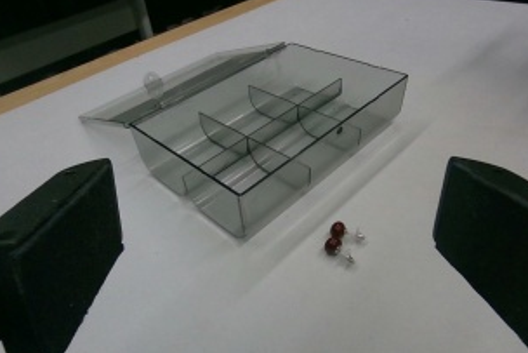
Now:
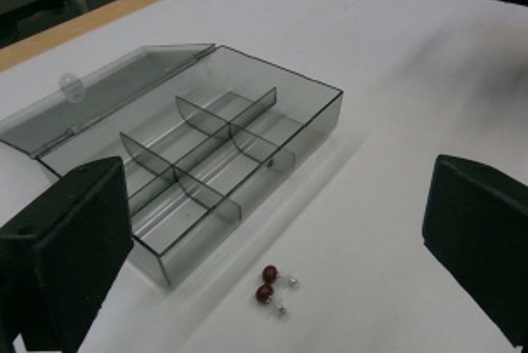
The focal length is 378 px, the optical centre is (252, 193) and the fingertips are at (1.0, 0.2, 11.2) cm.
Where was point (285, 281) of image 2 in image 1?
[352, 238]
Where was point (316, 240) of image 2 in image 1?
[383, 206]
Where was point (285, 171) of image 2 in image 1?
[352, 147]
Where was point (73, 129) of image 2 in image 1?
[161, 104]
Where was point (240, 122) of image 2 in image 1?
[308, 107]
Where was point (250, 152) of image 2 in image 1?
[318, 132]
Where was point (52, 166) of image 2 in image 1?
[146, 131]
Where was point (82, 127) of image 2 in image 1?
[168, 103]
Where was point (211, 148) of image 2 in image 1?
[280, 128]
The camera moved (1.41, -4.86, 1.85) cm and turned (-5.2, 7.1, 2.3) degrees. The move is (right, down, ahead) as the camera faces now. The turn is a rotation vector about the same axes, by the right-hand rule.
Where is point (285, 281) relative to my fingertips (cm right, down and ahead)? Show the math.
In image 1: (352, 238)
Lens distortion: small
Without the rotation = (352, 238) rotated by (5.2, -7.1, -2.3) degrees = (304, 200)
Parallax in y = 200 - 281 = -81 px
Pixels from centre = 200 - 193 = 7 px
Depth = (focal length * move down - pixels from centre * move ahead) / parallax = (378 * (-4.86) - 7 * 1.85) / (-81) = (-1837.08 - 12.95) / (-81) = -1850.03 / (-81) = 22.8 cm
Right of the camera = (x - centre x) * depth / focal length = (285 - 252) * 22.8 / 378 = 2.0 cm
Down from the camera = (y - centre y) * depth / focal length = (281 - 193) * 22.8 / 378 = 5.3 cm
From the fingertips = (right, down, depth) - fingertips = (2.0, 5.3, 22.8) - (1.0, 0.2, 11.2) = (1.0, 5.1, 11.6) cm
Between the fingers? no
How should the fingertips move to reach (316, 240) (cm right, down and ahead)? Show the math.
In image 1: (383, 206)
Lens distortion: small
Without the rotation = (383, 206) rotated by (5.2, -7.1, -2.3) degrees = (332, 168)
Parallax in y = 168 - 240 = -72 px
Pixels from centre = 168 - 193 = -25 px
Depth = (focal length * move down - pixels from centre * move ahead) / parallax = (378 * (-4.86) - (-25) * 1.85) / (-72) = (-1837.08 - (-46.25)) / (-72) = -1790.83 / (-72) = 24.9 cm
Right of the camera = (x - centre x) * depth / focal length = (316 - 252) * 24.9 / 378 = 4.2 cm
Down from the camera = (y - centre y) * depth / focal length = (240 - 193) * 24.9 / 378 = 3.1 cm
From the fingertips = (right, down, depth) - fingertips = (4.2, 3.1, 24.9) - (1.0, 0.2, 11.2) = (3.2, 2.9, 13.7) cm
Between the fingers? no
